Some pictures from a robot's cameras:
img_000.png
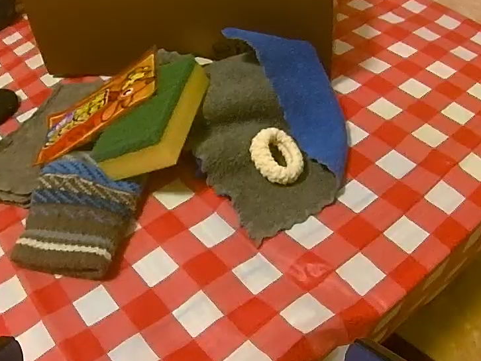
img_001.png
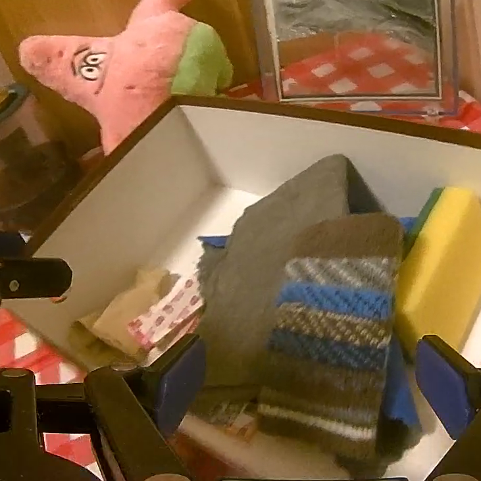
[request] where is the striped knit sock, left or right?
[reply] Right
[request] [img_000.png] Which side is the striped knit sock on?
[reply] Left
